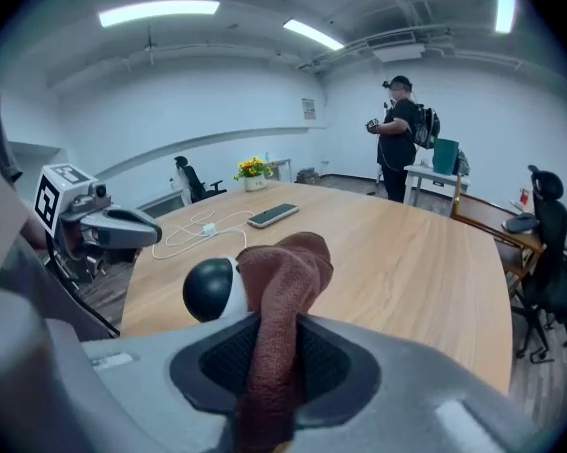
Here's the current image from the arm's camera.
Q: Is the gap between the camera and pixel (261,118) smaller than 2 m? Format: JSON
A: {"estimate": false}
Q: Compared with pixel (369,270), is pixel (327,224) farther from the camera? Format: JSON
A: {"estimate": true}
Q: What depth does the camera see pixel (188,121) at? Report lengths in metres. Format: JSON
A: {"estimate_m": 2.04}
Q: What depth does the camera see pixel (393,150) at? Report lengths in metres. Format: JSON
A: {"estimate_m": 1.20}
